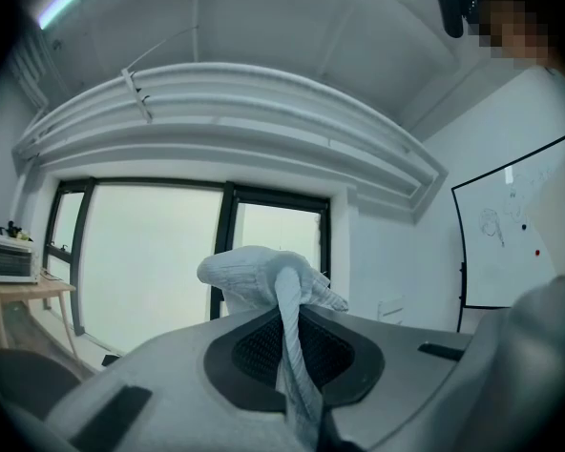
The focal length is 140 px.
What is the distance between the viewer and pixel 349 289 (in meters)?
0.888

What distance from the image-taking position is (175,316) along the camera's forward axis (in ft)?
2.844

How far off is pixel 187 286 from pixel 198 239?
378mm

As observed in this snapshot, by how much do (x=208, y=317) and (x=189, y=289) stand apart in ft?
0.850

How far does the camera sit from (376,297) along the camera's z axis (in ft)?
3.101

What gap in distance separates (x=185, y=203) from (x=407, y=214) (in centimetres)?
217.2

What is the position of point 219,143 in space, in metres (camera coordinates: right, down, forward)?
(-0.462, -0.608, 0.935)

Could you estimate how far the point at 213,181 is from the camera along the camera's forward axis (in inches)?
44.63

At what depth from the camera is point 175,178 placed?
3.467 ft

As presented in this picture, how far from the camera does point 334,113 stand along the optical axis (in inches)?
28.14

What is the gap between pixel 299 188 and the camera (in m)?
1.201

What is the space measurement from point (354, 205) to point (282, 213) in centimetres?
60.0

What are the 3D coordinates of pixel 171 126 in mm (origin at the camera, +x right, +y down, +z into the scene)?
(-792, -723, 773)

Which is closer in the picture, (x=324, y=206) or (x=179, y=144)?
(x=179, y=144)

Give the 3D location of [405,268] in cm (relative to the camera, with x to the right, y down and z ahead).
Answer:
(116.8, 39.4, 109.2)

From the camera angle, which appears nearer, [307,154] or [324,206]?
[307,154]

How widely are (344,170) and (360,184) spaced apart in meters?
0.196

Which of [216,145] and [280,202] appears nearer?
[216,145]

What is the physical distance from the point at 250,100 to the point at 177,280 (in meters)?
1.331

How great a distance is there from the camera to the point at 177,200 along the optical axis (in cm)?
107.6

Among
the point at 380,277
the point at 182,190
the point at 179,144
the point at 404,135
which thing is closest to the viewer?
the point at 404,135

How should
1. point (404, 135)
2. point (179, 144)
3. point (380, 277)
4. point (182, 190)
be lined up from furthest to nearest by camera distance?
point (182, 190) → point (380, 277) → point (179, 144) → point (404, 135)

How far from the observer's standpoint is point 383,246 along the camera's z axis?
3.523 ft
